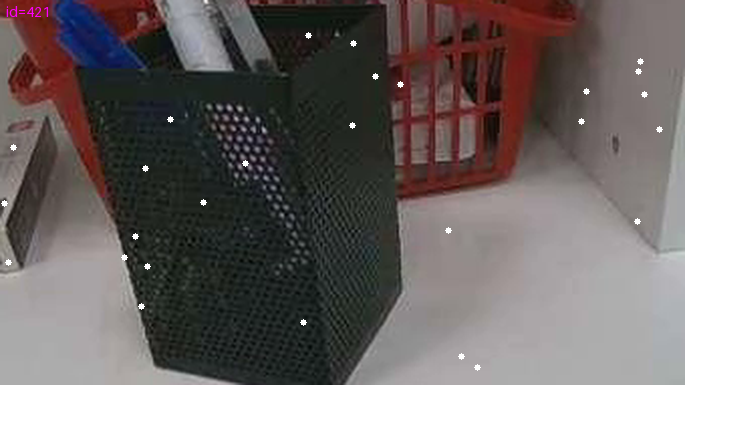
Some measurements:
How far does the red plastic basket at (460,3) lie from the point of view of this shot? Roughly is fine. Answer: The red plastic basket at (460,3) sits about 0.30 m away.
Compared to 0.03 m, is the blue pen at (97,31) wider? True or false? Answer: false
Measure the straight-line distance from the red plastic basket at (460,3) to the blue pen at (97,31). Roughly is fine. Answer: Just about 0.15 m.
